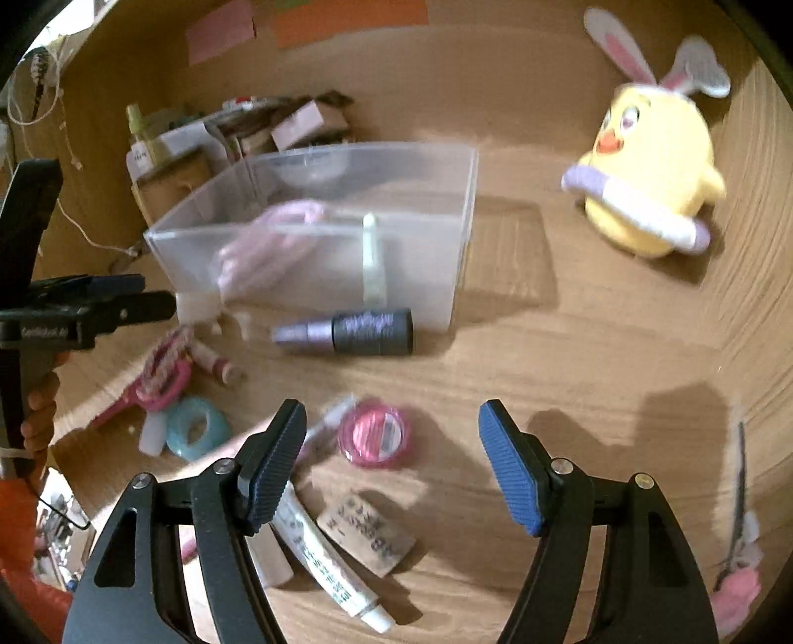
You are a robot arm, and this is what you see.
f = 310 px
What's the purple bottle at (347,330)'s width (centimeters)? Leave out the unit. 2.4
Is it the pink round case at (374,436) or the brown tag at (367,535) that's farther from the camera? pink round case
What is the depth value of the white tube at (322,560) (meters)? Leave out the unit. 0.099
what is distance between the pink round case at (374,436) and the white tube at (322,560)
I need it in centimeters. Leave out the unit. 6.5
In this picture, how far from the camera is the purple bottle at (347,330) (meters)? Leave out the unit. 0.170
